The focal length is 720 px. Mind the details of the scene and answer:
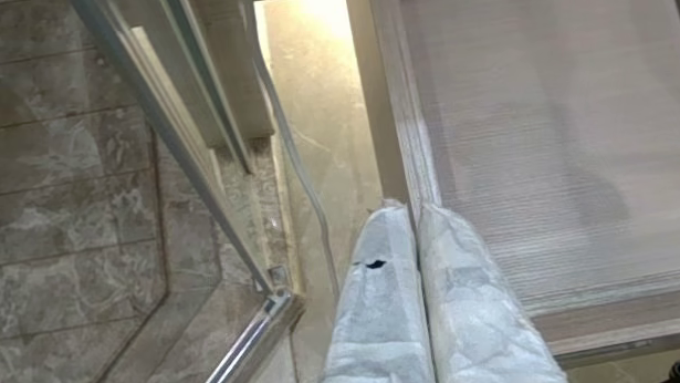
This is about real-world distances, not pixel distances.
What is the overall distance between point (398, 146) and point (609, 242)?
201 mm

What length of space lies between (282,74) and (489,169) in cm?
39.8

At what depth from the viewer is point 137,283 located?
758mm

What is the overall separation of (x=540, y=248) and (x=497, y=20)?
18.5 cm

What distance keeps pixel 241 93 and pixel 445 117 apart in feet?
0.741

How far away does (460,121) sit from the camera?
1.797 feet

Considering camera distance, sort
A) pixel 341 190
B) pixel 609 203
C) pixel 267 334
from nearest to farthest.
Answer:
pixel 609 203
pixel 267 334
pixel 341 190

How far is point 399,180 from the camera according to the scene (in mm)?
407

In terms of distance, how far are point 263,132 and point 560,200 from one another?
362mm

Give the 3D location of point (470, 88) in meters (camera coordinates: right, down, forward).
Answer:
(0.097, -0.077, 0.556)

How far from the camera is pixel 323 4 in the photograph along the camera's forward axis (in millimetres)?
903

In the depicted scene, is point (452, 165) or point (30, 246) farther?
point (30, 246)

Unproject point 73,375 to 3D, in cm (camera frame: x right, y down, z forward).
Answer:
(-27.3, 18.8, 71.6)

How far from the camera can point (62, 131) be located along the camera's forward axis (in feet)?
2.702

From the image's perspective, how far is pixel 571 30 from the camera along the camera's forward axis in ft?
1.869

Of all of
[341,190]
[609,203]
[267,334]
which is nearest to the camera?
[609,203]

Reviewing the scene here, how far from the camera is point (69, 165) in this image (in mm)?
809

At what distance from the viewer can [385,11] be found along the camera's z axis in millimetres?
436

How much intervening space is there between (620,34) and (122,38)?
0.421m

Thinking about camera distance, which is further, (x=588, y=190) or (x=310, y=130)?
(x=310, y=130)

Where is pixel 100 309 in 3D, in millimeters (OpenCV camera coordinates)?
(-254, 125, 746)

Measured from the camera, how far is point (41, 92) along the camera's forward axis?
84.1 centimetres

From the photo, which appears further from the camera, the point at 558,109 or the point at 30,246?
the point at 30,246
